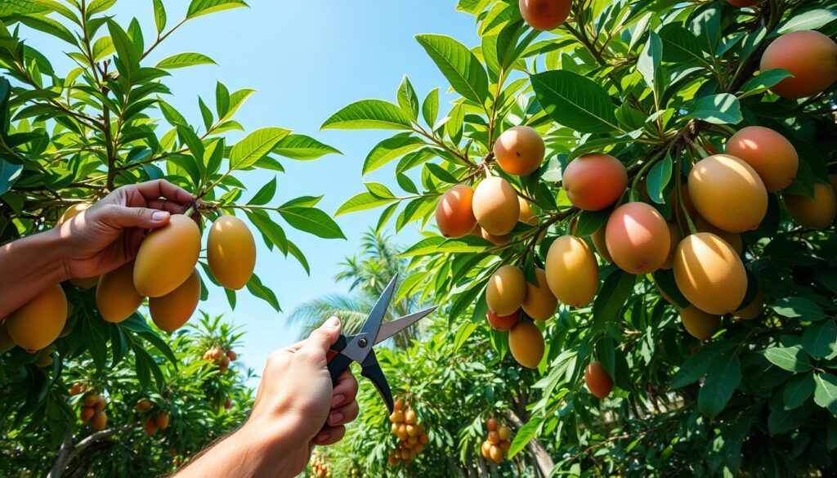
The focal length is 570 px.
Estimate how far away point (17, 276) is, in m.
0.564
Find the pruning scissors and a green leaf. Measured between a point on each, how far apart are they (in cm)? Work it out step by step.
Pruning scissors: at (368, 341), depth ≈ 67.7 cm
Green leaf: at (369, 116), depth ≈ 65.6 cm
Difference in the image plane ≈ 26.3 cm
Depth difference = 67.7 - 65.6 = 2.1 cm
Total distance = √(difference in the image plane² + depth difference²) = √(26.3² + 2.1²) = 26.4 cm
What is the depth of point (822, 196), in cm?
56.2
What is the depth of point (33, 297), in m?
0.579
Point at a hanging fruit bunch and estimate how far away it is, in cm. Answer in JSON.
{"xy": [407, 434], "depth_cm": 204.8}
